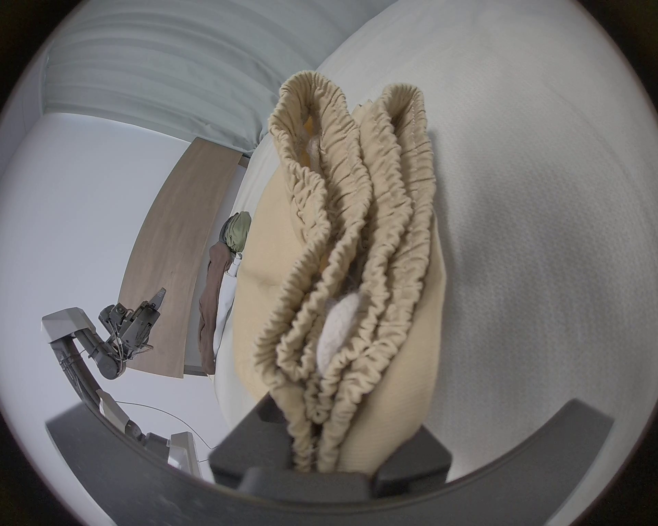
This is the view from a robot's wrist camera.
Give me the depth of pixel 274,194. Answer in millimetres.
About 222 millimeters from the camera.
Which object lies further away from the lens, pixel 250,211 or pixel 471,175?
Pixel 250,211 is the more distant one.
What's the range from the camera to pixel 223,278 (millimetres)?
It's about 396 millimeters away.
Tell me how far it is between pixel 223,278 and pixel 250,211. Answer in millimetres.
I get 203 millimeters.
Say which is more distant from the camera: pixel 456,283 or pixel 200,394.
pixel 200,394
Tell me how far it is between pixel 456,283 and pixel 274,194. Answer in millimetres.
They're about 226 millimeters apart.
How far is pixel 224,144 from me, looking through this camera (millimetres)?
Roughly 1035 millimeters.
